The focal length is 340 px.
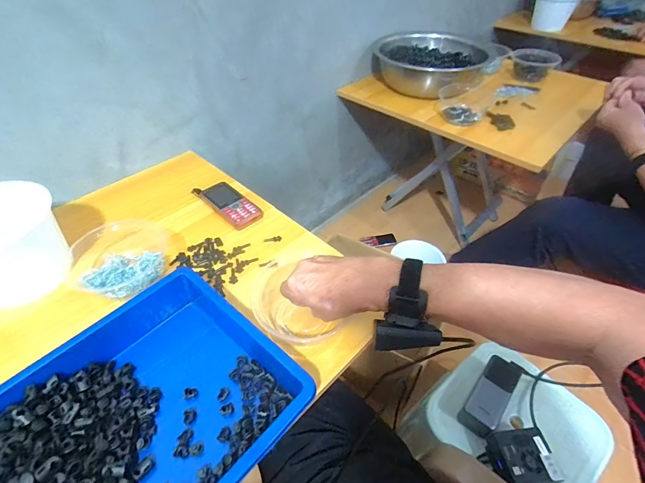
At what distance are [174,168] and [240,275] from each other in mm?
367

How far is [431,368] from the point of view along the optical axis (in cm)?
95.0

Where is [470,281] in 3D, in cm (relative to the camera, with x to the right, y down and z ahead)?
(13.6, 3.7, 31.6)

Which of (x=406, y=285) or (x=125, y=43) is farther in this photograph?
(x=125, y=43)

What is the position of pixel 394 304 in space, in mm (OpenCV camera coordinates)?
(71, 62, 339)

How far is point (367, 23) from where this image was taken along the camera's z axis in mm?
1019

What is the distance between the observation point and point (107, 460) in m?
0.333

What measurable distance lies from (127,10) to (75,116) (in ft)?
0.659

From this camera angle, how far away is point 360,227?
1.367 m

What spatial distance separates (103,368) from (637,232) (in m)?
0.964

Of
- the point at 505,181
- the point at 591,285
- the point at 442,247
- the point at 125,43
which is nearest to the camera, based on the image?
the point at 591,285

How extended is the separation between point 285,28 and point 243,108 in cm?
21.2

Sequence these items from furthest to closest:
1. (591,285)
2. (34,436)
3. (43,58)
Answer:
(43,58)
(34,436)
(591,285)

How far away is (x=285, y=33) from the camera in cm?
82.5

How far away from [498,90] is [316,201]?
0.660 meters

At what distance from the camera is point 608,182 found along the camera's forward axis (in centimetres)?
102.8

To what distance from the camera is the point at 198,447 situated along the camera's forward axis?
1.167 feet

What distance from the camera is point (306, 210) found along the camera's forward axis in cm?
121.7

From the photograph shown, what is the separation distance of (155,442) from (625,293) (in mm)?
461

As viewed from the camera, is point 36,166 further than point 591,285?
Yes

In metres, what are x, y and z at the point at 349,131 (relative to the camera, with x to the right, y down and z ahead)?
(0.095, -0.380, 1.185)

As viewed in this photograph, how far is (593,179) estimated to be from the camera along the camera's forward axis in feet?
3.632

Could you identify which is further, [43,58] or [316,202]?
[316,202]
